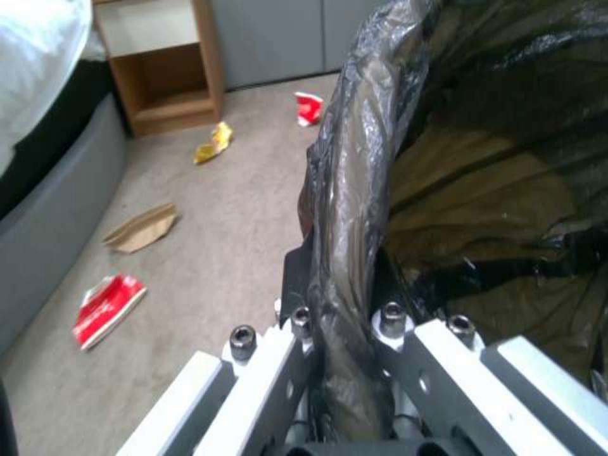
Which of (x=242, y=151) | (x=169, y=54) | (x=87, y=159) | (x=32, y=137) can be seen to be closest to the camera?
(x=32, y=137)

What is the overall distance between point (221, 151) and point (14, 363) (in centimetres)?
79.0

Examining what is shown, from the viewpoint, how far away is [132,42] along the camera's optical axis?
119.4 centimetres

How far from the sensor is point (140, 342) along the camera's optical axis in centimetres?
71.3

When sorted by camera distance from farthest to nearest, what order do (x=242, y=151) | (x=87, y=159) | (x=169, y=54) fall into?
1. (x=169, y=54)
2. (x=242, y=151)
3. (x=87, y=159)

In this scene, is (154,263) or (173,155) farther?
(173,155)

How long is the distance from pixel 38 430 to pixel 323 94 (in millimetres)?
1347

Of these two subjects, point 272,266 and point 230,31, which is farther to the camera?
point 230,31

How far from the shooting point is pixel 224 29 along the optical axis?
4.898 feet

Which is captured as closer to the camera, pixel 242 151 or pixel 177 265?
pixel 177 265

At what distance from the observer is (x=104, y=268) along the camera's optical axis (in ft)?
2.89

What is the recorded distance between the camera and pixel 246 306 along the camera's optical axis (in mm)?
749

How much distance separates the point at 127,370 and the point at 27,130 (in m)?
0.54

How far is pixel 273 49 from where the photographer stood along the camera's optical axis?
1.57 m

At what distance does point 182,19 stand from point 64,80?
1.552 ft

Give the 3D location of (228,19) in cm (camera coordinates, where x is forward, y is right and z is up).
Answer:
(147.4, -36.0, 76.4)

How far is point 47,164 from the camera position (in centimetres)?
85.7

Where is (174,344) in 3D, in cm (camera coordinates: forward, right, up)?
(70.1, -29.3, -19.2)

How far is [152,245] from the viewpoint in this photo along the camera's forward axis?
923 millimetres

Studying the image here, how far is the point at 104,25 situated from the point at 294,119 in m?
0.77

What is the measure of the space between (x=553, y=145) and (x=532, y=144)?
0.039ft

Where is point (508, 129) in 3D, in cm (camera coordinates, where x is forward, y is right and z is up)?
(18.1, 12.1, 4.5)

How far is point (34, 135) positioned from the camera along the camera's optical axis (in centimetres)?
81.6
